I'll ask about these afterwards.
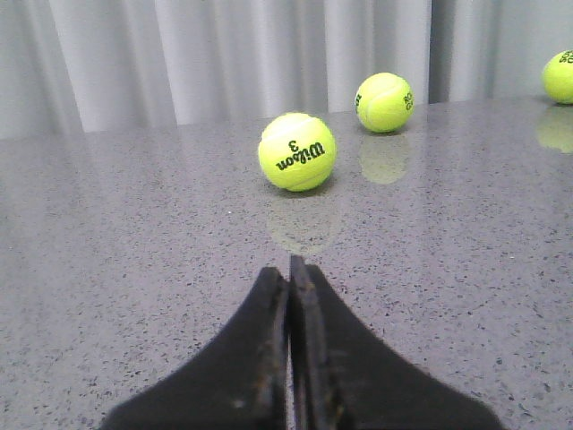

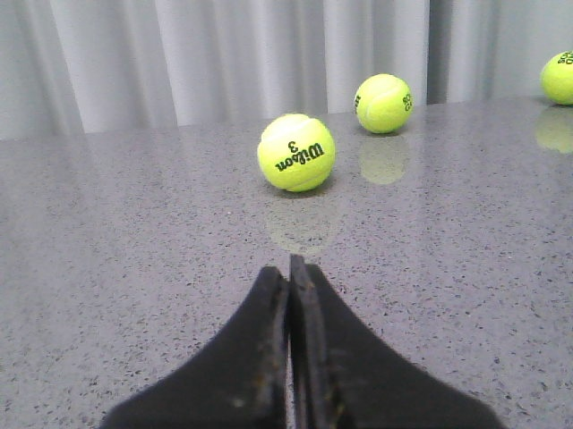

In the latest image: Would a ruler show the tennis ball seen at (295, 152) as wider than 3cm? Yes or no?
Yes.

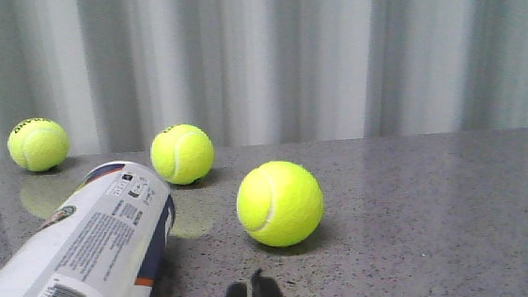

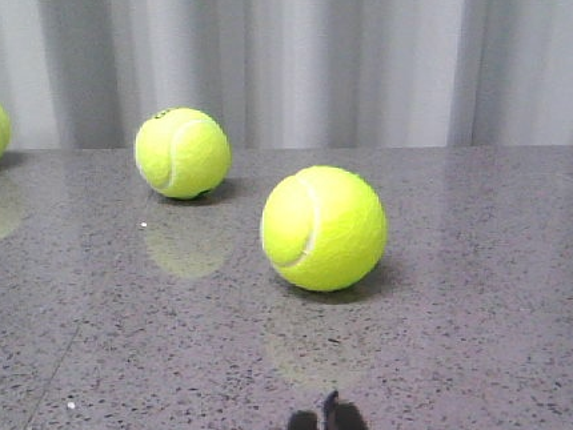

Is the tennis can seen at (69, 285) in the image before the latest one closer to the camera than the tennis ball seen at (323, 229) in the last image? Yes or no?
Yes.

